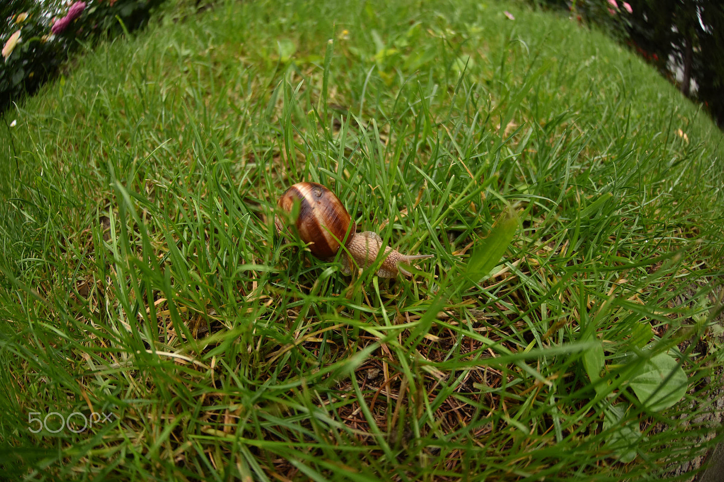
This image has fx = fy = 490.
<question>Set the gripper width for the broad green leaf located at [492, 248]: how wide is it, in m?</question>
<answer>Roughly 0.010 metres.</answer>
